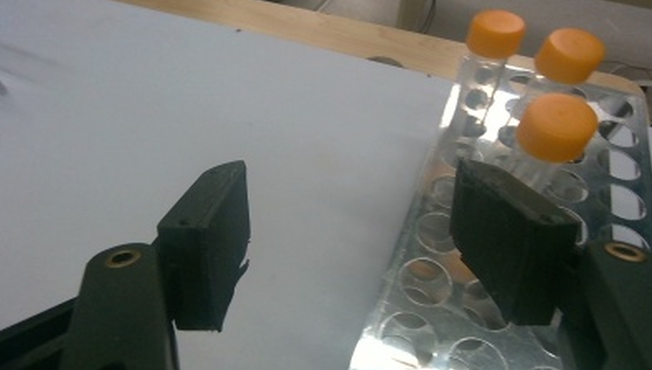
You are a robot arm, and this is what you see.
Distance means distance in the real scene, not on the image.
I'm wondering how far pixel (43, 256) is from pixel (134, 162). A rough figure will do.
Answer: 8 centimetres
does pixel (134, 162) sit further than 40 centimetres away from the lens
Reply YES or NO.
Answer: NO
Could you estimate how far pixel (350, 22) is from the camera? A rough figure will do.
Answer: 43 centimetres
What distance is pixel (43, 256) from the camera at? A rough figure will do.
Answer: 22 centimetres
Pixel (116, 86) is how far from the camera? A rough figure will do.
Answer: 32 centimetres
